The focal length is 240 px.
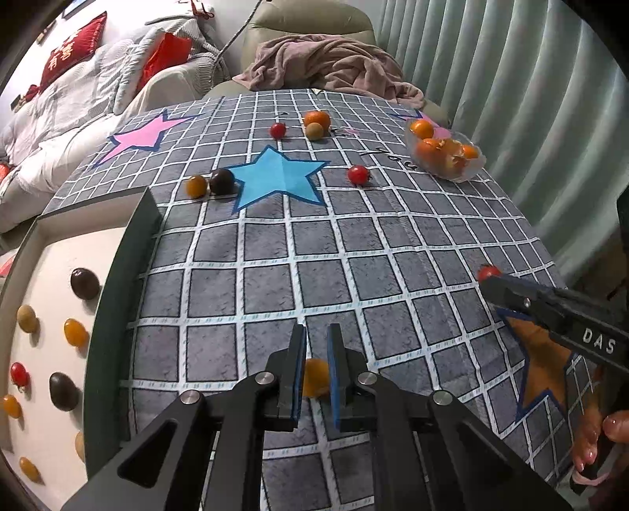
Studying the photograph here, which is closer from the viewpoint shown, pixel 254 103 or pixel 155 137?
pixel 155 137

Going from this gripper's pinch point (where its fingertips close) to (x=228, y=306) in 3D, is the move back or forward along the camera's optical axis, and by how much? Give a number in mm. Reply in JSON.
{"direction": "forward", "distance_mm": 21}

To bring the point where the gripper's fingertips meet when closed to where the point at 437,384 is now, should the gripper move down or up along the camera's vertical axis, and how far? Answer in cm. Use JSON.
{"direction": "down", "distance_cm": 4.1}

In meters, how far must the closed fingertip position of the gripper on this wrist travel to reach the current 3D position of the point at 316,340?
0.017

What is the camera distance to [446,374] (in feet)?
0.446

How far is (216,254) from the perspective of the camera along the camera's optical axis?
0.173 meters

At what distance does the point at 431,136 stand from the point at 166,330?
37.8cm

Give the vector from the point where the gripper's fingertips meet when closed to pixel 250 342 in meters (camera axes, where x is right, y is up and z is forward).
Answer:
(-0.041, -0.010, 0.009)

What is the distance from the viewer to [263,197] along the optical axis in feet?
0.709

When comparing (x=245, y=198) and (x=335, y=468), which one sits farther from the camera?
(x=245, y=198)

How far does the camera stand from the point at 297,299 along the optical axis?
160mm

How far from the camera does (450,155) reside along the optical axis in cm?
25.6

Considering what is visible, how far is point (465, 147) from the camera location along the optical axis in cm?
26.1

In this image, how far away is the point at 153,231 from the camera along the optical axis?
182 millimetres

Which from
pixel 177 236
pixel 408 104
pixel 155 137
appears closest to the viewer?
pixel 177 236

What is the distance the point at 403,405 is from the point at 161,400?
0.440 ft

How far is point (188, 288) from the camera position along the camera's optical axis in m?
0.154

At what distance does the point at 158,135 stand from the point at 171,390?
408 millimetres

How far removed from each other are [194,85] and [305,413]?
3.334ft

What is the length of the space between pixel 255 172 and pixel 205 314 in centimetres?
16.6

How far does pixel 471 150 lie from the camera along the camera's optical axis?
0.259 meters

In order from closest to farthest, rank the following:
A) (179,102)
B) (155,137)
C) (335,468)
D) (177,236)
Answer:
(335,468), (177,236), (155,137), (179,102)

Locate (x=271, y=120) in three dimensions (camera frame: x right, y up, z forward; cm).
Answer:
(-7.5, 24.6, 34.1)

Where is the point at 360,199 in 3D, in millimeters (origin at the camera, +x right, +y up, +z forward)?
(43, 69, 231)

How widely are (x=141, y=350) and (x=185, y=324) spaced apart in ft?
0.126

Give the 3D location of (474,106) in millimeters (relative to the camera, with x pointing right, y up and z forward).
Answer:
(589, 609, 610)
